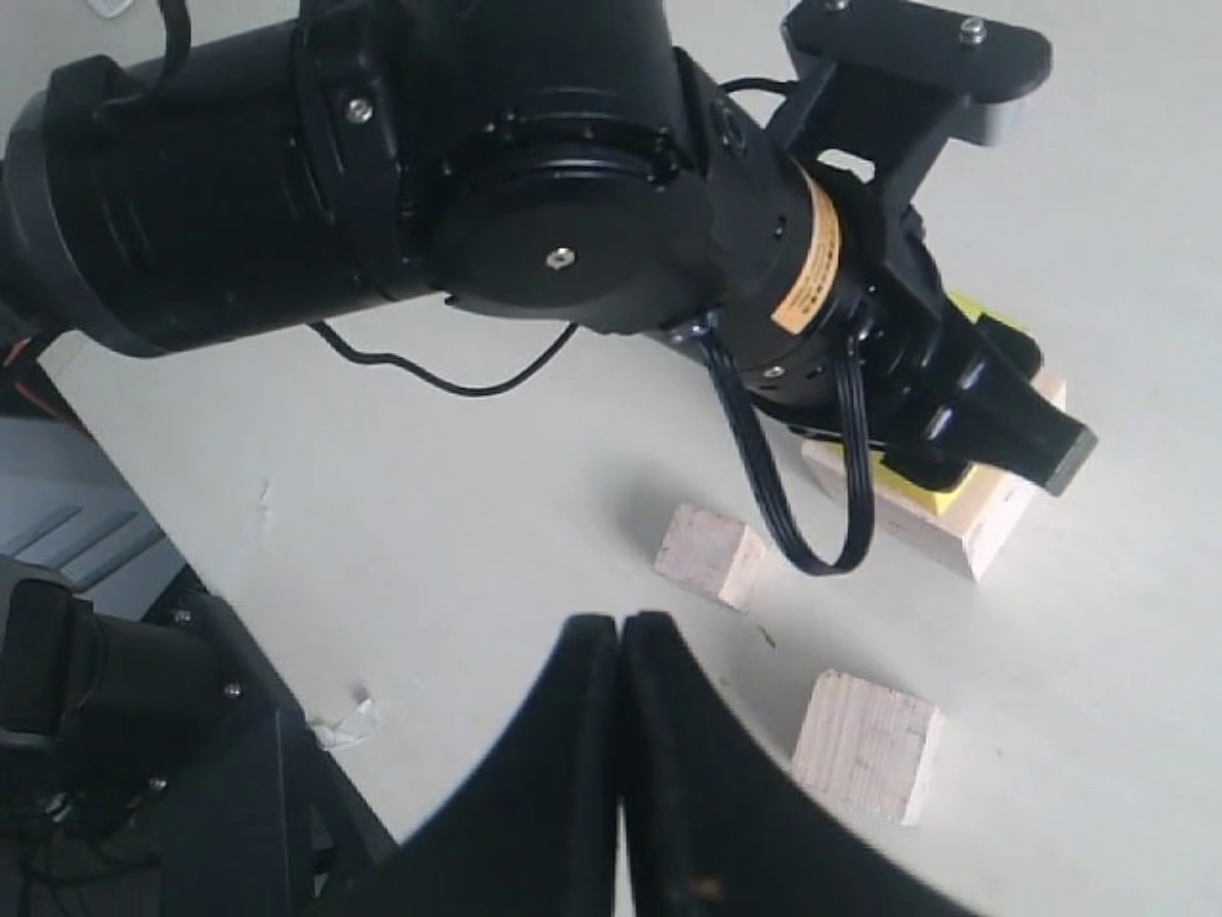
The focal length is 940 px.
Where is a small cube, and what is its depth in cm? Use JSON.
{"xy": [867, 744], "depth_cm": 40.1}
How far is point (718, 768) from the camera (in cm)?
8.1
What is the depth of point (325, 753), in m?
0.578
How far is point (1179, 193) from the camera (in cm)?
48.4
